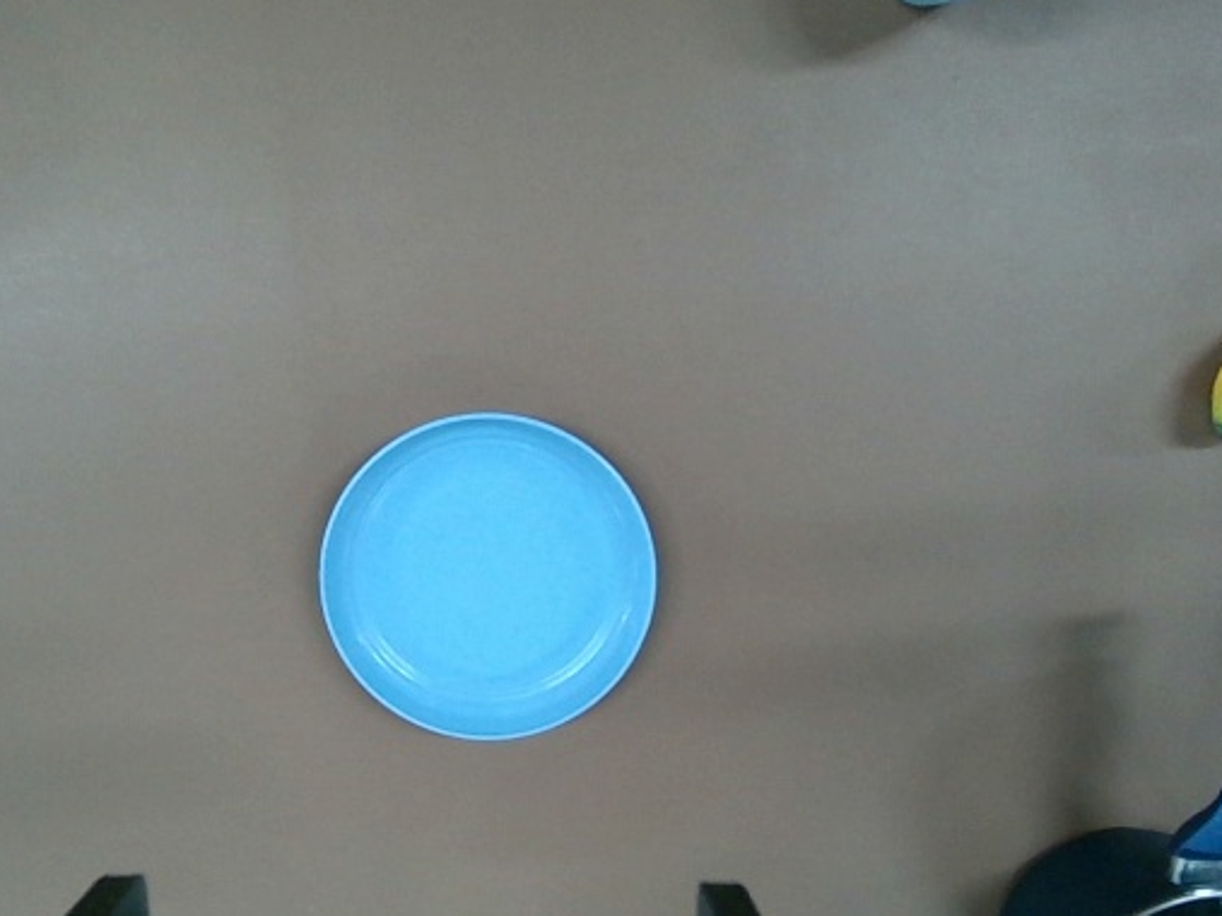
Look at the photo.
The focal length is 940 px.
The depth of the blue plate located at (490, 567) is 56.8 cm.
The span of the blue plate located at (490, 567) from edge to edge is 19.8 cm.
